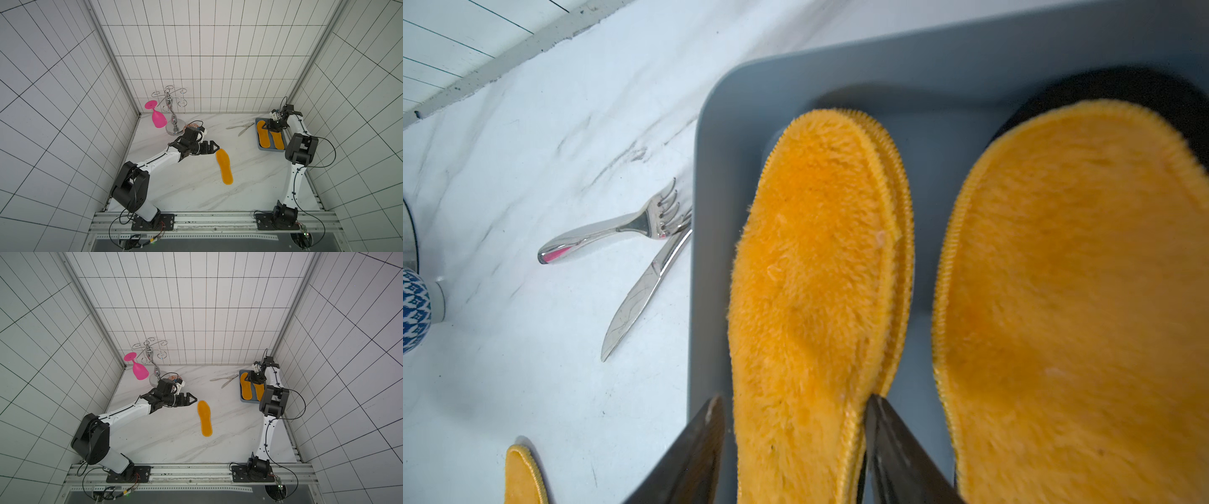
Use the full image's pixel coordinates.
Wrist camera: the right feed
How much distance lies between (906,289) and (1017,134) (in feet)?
0.19

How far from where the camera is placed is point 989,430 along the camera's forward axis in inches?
3.70

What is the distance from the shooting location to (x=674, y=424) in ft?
0.63

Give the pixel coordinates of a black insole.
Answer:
(1144, 87)

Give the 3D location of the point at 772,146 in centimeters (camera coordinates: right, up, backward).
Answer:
(-1.2, 5.0, -14.4)

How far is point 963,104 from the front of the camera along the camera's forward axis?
0.11m

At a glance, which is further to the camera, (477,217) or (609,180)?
(477,217)

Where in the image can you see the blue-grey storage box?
(708,175)

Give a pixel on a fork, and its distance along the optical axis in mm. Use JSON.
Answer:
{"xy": [641, 223], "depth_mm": 192}

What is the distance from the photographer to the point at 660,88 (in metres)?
0.18

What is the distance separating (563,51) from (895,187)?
276mm

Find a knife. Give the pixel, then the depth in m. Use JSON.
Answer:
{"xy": [639, 296], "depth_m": 0.198}

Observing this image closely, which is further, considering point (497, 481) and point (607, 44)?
point (497, 481)

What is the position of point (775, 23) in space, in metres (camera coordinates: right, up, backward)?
(-0.010, 0.109, -0.144)

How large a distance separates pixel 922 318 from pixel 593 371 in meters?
0.25

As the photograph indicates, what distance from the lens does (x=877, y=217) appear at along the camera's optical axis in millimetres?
94

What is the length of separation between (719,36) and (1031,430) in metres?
0.21

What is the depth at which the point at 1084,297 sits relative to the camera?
8.3 centimetres

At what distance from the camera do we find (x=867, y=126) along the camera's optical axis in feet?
0.34

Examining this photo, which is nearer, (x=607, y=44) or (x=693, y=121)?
(x=693, y=121)

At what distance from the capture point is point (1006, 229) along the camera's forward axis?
3.60 inches
